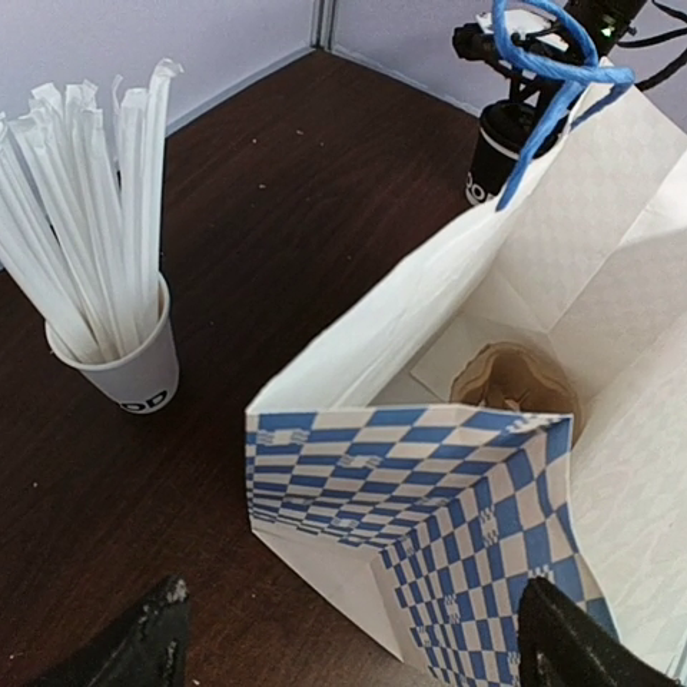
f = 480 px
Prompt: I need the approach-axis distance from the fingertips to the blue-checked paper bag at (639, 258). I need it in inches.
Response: about 8.1 inches

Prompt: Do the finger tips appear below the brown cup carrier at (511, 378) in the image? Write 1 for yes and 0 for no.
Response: 1

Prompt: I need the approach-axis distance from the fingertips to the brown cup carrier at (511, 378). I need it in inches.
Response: about 11.5 inches

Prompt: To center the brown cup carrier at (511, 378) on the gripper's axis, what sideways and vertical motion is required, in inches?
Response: 5.2 inches to the right, 3.6 inches down

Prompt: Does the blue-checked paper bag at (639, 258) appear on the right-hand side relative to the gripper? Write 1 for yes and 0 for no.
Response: 1

